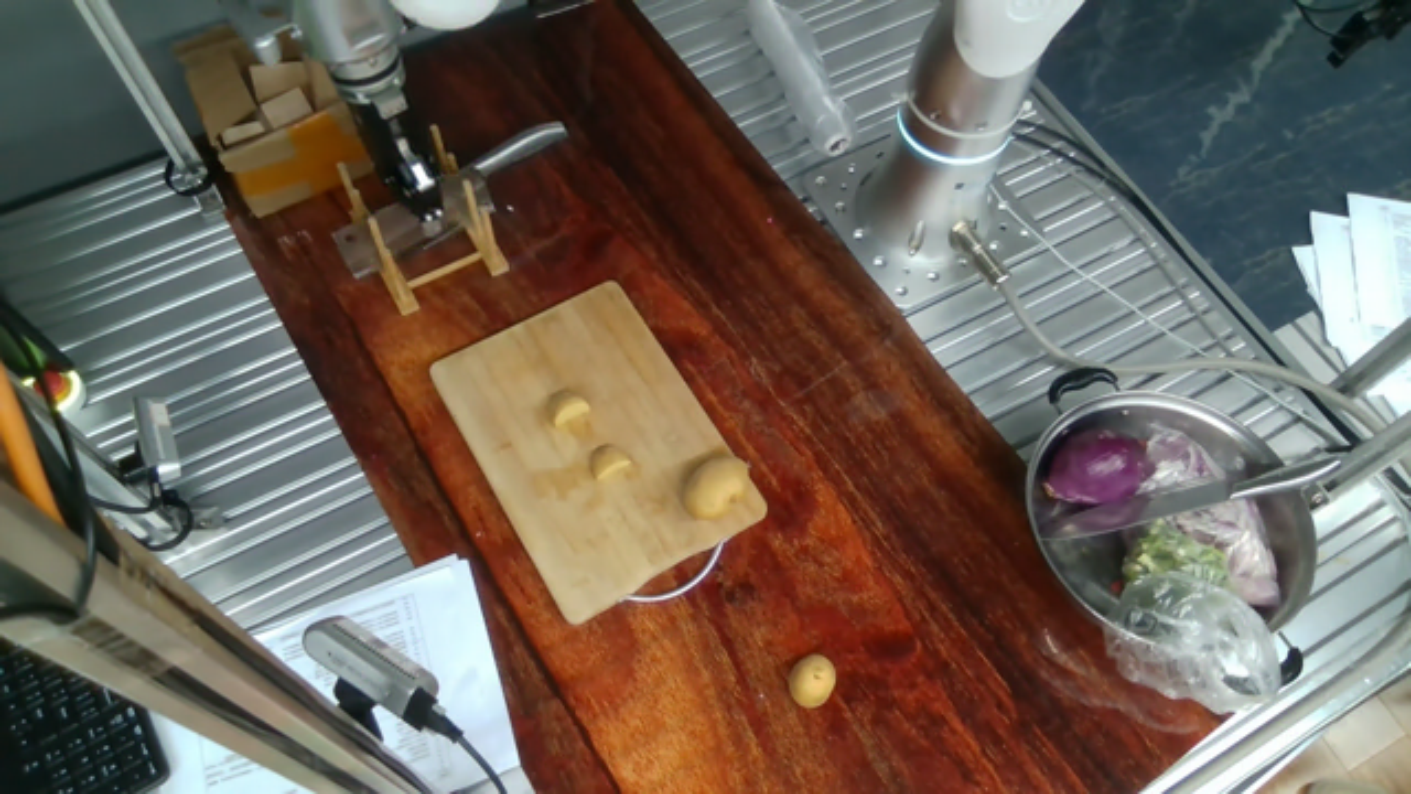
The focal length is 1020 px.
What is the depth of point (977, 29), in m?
0.919
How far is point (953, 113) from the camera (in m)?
1.023
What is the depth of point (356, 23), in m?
0.885
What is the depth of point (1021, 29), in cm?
91.7
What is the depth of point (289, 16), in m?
0.886
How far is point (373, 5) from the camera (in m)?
0.887
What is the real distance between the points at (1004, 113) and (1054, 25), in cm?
11.7
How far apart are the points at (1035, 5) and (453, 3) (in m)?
0.498
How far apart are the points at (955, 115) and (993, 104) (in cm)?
3.8
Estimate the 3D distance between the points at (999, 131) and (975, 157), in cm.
3.7
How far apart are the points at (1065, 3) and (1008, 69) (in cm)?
8.4
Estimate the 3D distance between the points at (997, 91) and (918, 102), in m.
0.087
